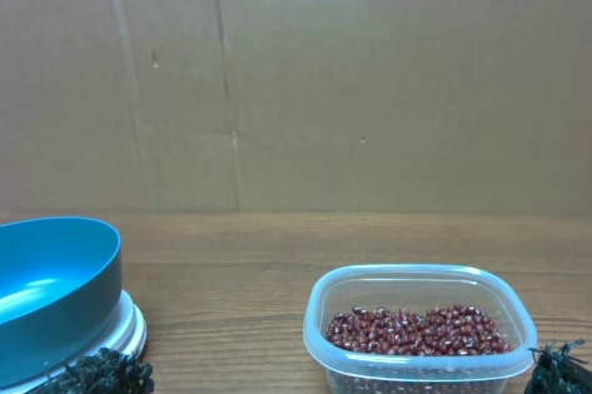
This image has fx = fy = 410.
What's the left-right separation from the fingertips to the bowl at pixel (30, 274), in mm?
284mm to the left
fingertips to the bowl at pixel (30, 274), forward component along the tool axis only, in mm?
244mm
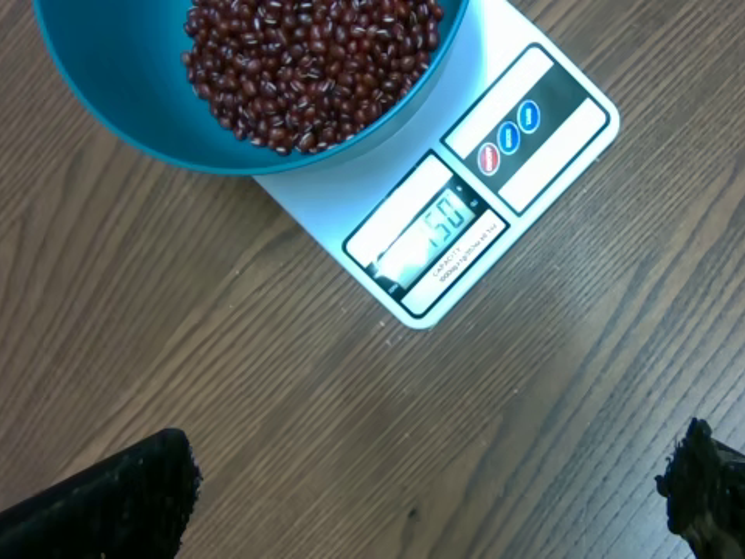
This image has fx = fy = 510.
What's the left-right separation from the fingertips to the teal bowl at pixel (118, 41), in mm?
140mm to the left
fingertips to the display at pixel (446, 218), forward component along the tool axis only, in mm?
172mm
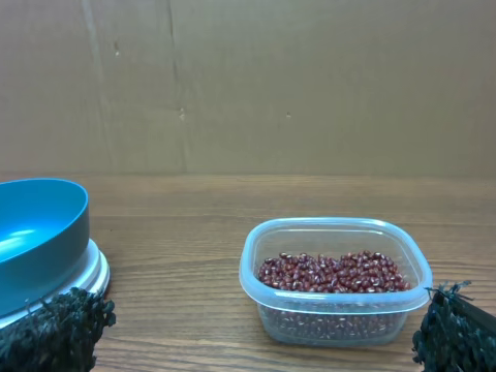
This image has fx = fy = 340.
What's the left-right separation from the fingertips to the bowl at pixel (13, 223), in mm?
284mm to the left
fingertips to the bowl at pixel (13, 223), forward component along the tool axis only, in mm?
246mm
